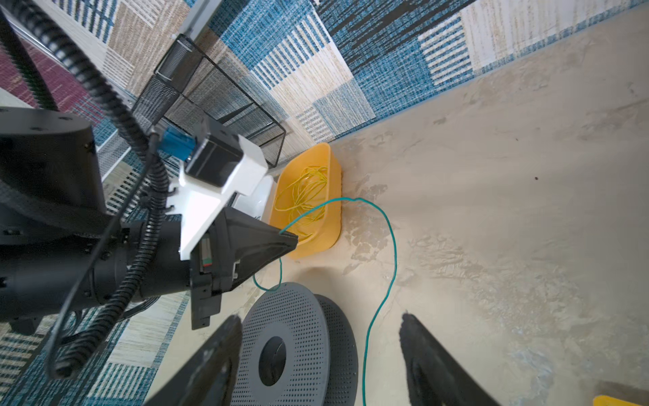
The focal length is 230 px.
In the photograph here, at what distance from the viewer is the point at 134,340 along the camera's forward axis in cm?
65.0

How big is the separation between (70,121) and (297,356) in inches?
11.95

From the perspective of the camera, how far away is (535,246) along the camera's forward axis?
10.00 inches

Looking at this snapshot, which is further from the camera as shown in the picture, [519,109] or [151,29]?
[151,29]

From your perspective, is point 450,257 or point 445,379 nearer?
point 445,379

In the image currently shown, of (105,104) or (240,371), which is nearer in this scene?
(105,104)

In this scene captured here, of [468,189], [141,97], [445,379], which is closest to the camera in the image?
[445,379]

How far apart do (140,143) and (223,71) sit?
1.825ft

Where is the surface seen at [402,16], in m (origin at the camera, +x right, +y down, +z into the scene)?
(0.146, -0.312, 0.412)

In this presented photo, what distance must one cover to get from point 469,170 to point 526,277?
0.16m

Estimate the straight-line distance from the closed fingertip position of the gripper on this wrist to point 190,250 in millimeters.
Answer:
122

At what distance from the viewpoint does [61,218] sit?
13.3 cm

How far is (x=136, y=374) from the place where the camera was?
64.1cm

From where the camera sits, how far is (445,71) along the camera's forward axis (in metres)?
0.47

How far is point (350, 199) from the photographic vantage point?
1.499ft

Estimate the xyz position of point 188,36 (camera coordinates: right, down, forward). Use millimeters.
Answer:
(-277, -320, 476)

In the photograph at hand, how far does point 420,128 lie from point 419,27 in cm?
16.7

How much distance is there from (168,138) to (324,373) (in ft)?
0.88

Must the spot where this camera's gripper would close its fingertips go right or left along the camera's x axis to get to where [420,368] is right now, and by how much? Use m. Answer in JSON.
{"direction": "right", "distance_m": 0.035}

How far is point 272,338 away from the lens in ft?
1.10

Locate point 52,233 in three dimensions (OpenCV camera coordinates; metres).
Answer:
(-0.160, 0.018, 0.136)

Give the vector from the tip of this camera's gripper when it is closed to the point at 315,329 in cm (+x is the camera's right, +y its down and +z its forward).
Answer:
(-0.7, 10.6, 20.2)

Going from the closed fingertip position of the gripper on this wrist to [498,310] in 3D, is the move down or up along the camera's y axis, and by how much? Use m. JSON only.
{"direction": "down", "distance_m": 0.061}

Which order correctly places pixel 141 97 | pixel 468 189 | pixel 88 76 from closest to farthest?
pixel 88 76
pixel 468 189
pixel 141 97

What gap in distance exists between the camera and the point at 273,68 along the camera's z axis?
550 mm

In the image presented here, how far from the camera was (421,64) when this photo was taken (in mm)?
466

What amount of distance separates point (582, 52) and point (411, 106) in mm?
264
